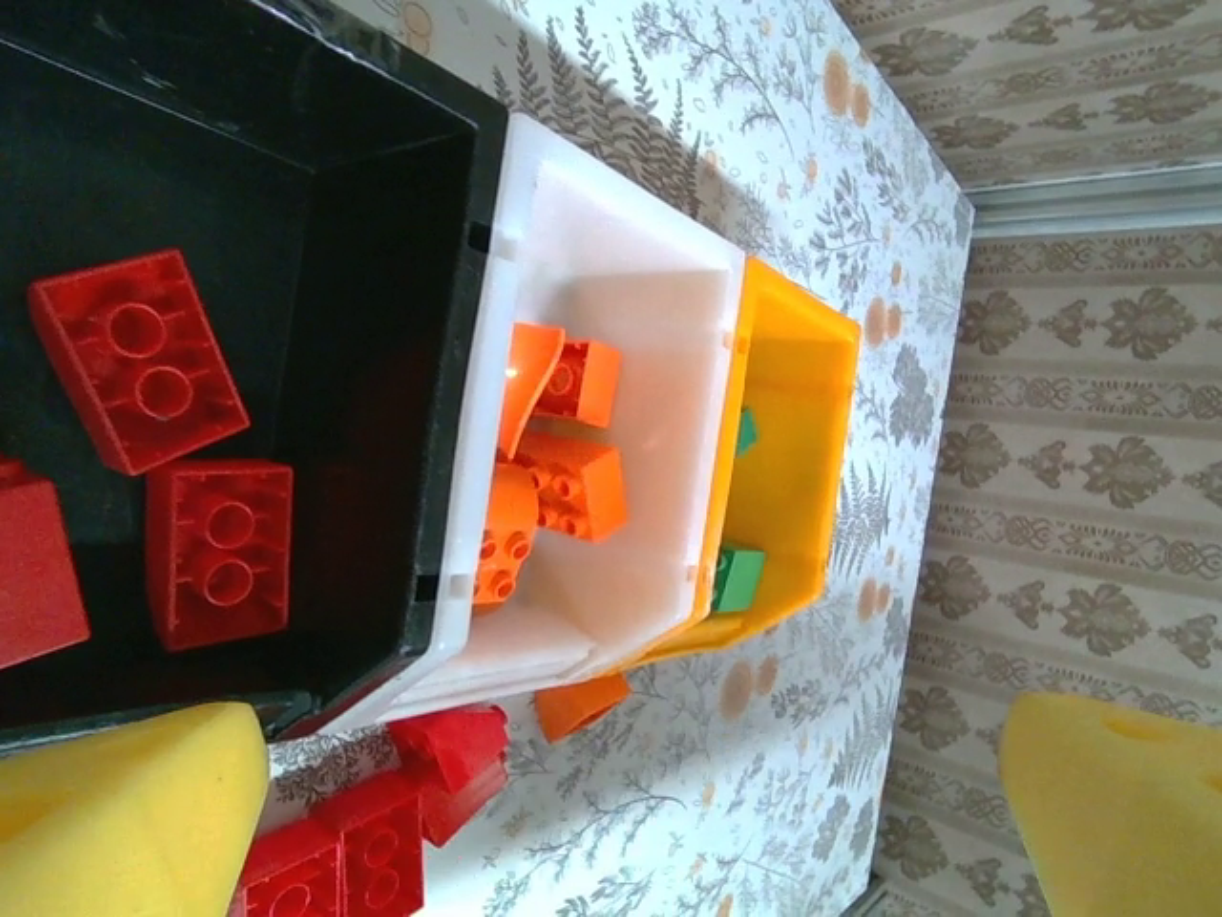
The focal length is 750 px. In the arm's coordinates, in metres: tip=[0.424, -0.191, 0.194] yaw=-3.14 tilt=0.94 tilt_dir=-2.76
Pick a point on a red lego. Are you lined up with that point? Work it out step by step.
Red lego: at (125, 333)
Spot straight below the gripper: (159, 545)
Error right in the image ≈ -0.004 m
Error up in the image ≈ 0.054 m
Image right, in the arm's axes = (cos(yaw), sin(yaw)) = (cos(-3.14), sin(-3.14)) = (-1.000, -0.002)
Image up, in the arm's axes = (-sin(yaw), cos(yaw)) = (0.002, -1.000)
Move = error right × image right + error up × image up = -0.004 × (-1.000, -0.002) + 0.054 × (0.002, -1.000) = (0.004, -0.054) m
Target = tip + move = (0.424, -0.191) + (0.004, -0.054) = (0.428, -0.245) m
Length of the move = √(0.004² + (-0.054)²) = 0.054 m
Lined up (within 0.02 m)? 0.054 ≥ 0.02, so no
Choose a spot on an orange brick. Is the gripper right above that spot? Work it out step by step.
Orange brick: at (579, 476)
Spot straight below the gripper: (159, 545)
Error right in the image ≈ 0.130 m
Error up in the image ≈ 0.003 m
Image right, in the arm's axes = (cos(yaw), sin(yaw)) = (cos(-3.14), sin(-3.14)) = (-1.000, -0.002)
Image up, in the arm's axes = (-sin(yaw), cos(yaw)) = (0.002, -1.000)
Move = error right × image right + error up × image up = 0.130 × (-1.000, -0.002) + 0.003 × (0.002, -1.000) = (-0.130, -0.003) m
Target = tip + move = (0.424, -0.191) + (-0.130, -0.003) = (0.294, -0.194) m
Length of the move = √((-0.130)² + (-0.003)²) = 0.130 m
Lined up (within 0.02 m)? 0.130 ≥ 0.02, so no
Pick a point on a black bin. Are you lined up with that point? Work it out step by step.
Black bin: at (273, 142)
Spot straight below the gripper: (159, 545)
Error right in the image ≈ 0.041 m
Error up in the image ≈ 0.108 m
Image right, in the arm's axes = (cos(yaw), sin(yaw)) = (cos(-3.14), sin(-3.14)) = (-1.000, -0.002)
Image up, in the arm's axes = (-sin(yaw), cos(yaw)) = (0.002, -1.000)
Move = error right × image right + error up × image up = 0.041 × (-1.000, -0.002) + 0.108 × (0.002, -1.000) = (-0.041, -0.108) m
Target = tip + move = (0.424, -0.191) + (-0.041, -0.108) = (0.383, -0.299) m
Length of the move = √((-0.041)² + (-0.108)²) = 0.116 m
Lined up (within 0.02 m)? 0.116 ≥ 0.02, so no
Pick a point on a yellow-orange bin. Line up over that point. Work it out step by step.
Yellow-orange bin: at (795, 344)
Spot straight below the gripper: (159, 545)
Error right in the image ≈ 0.284 m
Error up in the image ≈ 0.050 m
Image right, in the arm's axes = (cos(yaw), sin(yaw)) = (cos(-3.14), sin(-3.14)) = (-1.000, -0.002)
Image up, in the arm's axes = (-sin(yaw), cos(yaw)) = (0.002, -1.000)
Move = error right × image right + error up × image up = 0.284 × (-1.000, -0.002) + 0.050 × (0.002, -1.000) = (-0.284, -0.051) m
Target = tip + move = (0.424, -0.191) + (-0.284, -0.051) = (0.140, -0.242) m
Length of the move = √((-0.284)² + (-0.051)²) = 0.289 m
Already lined up (within 0.02 m)? 0.289 ≥ 0.02, so no
